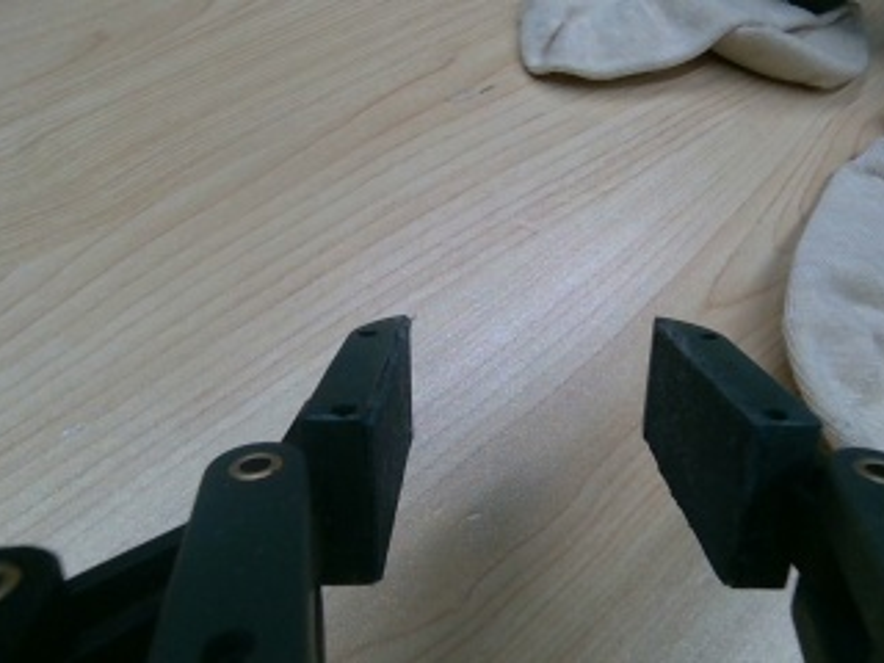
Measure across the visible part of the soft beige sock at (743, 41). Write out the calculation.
Physical size ≈ 13.0 cm
Opposite edges: (520, 33), (865, 46)
Apparent size = √((865 − 520)² + (46 − 33)²) = 345 px
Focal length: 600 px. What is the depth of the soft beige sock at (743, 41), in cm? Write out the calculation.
Depth = focal length × physical size / apparent size = 600 × 13.0 / 345 = 22.6 cm
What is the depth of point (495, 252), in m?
0.169
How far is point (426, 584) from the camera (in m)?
0.123
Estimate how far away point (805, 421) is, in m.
0.070
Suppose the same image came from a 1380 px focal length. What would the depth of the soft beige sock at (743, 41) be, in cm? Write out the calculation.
Depth = focal length × physical size / apparent size = 1380 × 13.0 / 345 = 52.0 cm
